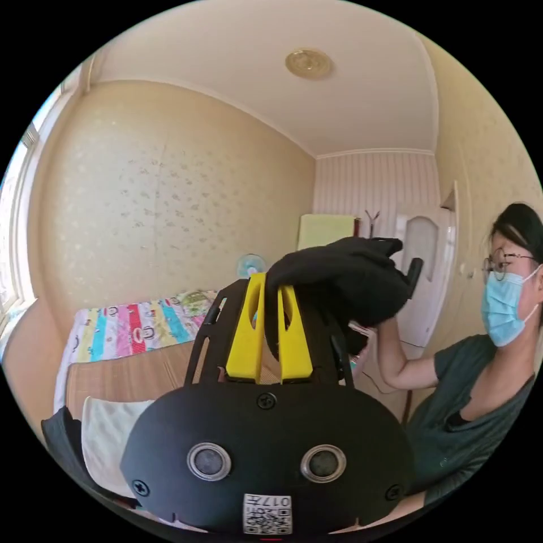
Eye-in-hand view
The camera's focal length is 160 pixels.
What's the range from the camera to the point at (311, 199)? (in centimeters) 366.9 cm
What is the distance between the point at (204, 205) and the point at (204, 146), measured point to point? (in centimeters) 94.9 cm
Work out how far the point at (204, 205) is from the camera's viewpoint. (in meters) 2.163 m
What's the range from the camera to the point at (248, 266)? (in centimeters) 254.3 cm
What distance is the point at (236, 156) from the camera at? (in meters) 2.180 m
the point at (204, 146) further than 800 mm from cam yes
